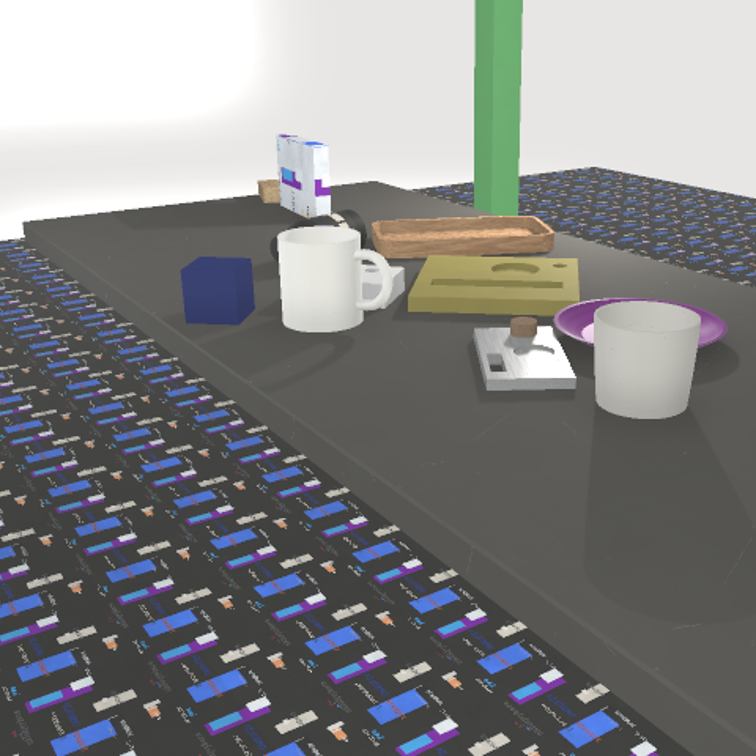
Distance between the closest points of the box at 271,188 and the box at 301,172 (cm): 2
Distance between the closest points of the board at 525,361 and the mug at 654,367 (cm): 2
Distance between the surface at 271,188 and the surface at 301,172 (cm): 13
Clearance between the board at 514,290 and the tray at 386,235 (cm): 5
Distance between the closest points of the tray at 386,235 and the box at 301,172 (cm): 12
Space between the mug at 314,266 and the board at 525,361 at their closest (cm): 9
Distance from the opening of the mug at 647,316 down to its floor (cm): 6
